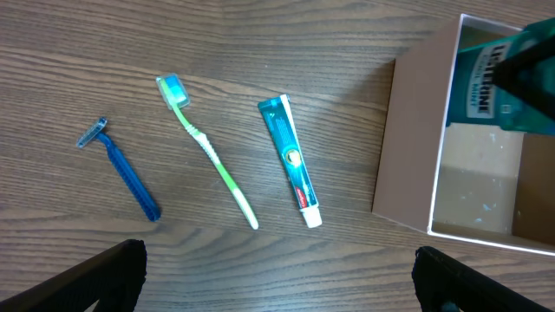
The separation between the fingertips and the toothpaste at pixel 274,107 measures 9.0 inches.
